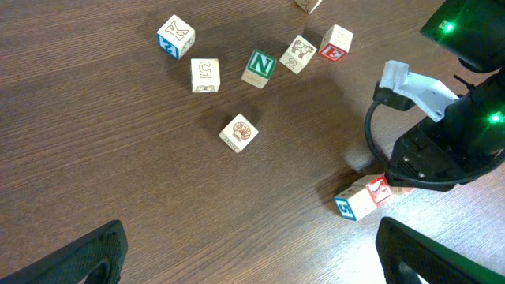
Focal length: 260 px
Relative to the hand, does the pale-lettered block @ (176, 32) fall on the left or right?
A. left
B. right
A

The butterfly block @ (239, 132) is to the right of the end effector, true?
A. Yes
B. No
B

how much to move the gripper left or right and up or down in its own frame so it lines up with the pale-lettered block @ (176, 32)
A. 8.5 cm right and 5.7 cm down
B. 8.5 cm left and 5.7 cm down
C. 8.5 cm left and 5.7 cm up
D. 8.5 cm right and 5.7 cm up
C

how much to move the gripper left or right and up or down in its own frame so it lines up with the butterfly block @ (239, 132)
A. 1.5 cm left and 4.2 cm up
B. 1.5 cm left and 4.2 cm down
B

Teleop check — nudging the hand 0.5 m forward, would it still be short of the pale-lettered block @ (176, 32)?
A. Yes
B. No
B

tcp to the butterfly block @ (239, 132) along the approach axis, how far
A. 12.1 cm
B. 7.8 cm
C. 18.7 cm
C

